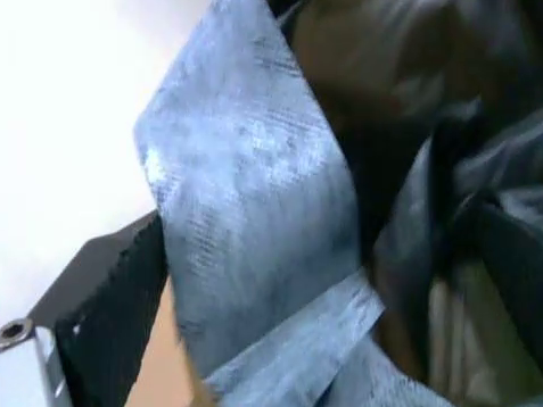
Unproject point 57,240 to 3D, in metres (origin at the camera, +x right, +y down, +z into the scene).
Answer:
(-0.302, 0.040, 0.544)

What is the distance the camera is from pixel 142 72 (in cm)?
50.1

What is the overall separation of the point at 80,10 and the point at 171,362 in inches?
12.90

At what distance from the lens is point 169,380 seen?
422mm

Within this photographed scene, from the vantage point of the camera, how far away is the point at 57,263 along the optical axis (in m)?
0.556

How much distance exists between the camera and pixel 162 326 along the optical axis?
1.536ft

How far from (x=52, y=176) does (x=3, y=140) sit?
0.198 feet

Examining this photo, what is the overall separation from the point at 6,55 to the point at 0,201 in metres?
0.144

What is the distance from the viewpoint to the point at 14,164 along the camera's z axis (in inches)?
19.26

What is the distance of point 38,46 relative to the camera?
17.77 inches

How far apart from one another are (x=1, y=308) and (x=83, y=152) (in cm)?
21.5

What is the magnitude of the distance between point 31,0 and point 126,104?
0.128 m

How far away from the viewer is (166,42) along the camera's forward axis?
497 millimetres

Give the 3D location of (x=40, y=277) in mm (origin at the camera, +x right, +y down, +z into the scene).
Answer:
(-333, 81, 556)

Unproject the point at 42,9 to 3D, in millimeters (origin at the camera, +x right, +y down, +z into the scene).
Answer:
(-259, -165, 440)

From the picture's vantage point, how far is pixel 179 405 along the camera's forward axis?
1.310ft

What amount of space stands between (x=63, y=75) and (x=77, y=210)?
0.470 feet

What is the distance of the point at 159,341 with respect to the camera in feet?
1.498
